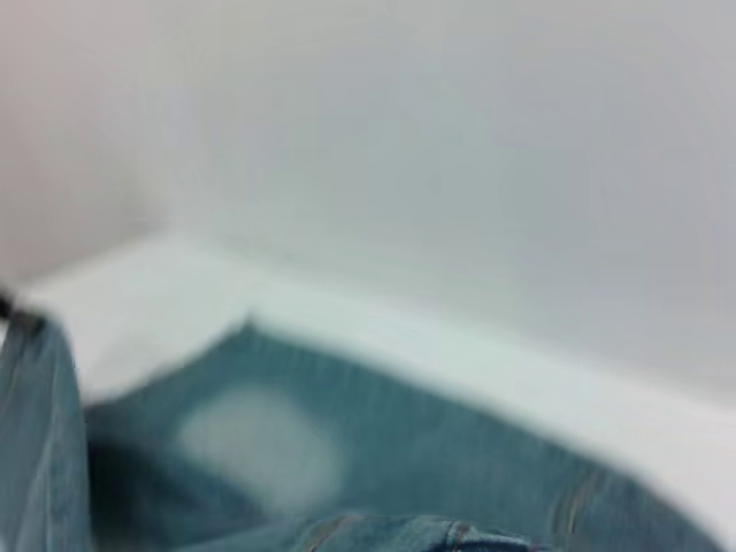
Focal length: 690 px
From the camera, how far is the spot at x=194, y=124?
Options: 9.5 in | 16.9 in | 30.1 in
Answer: 30.1 in
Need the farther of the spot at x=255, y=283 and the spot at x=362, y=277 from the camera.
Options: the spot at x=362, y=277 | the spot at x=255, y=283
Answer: the spot at x=255, y=283
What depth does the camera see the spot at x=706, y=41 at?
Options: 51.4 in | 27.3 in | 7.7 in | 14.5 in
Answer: 14.5 in
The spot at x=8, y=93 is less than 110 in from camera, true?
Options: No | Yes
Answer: Yes
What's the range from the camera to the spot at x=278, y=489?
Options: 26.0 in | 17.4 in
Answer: 17.4 in
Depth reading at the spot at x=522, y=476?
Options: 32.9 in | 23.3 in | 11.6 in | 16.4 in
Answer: 16.4 in
